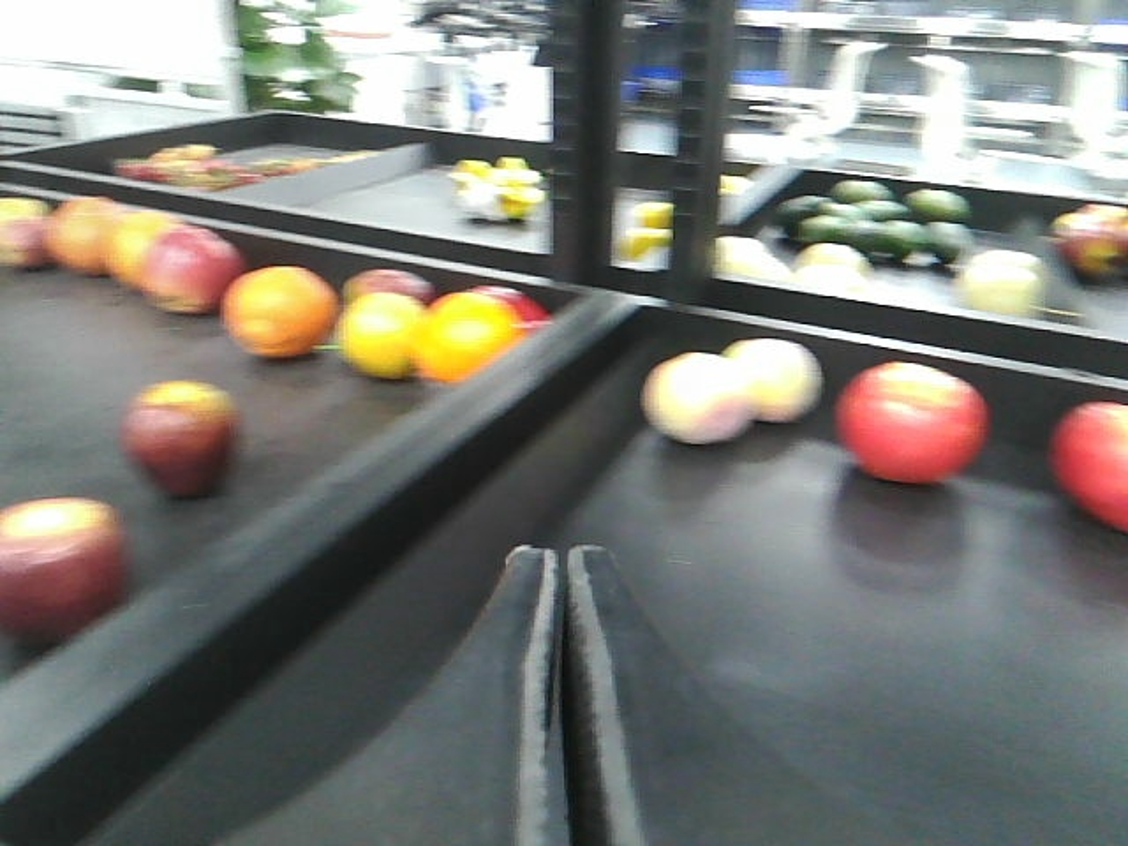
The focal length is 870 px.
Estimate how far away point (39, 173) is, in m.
1.348
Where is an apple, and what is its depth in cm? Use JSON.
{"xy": [178, 423], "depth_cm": 60.4}
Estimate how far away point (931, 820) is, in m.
0.414
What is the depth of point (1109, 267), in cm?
123.4
